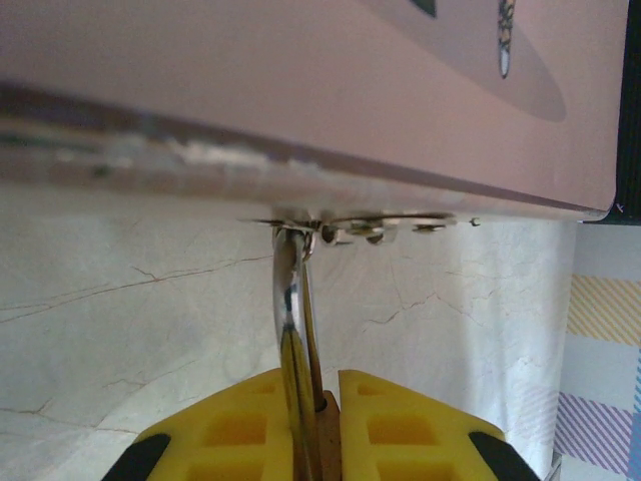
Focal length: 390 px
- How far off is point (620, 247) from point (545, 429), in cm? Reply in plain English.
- About 27.3 cm apart.
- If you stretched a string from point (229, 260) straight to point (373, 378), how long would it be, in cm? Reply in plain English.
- Estimated: 6.2 cm.
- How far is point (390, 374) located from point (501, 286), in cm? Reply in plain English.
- My estimate is 16.5 cm.
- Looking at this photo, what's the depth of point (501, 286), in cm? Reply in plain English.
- 31.8 cm or so.
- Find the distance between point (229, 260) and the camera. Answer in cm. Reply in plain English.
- 12.5 cm.
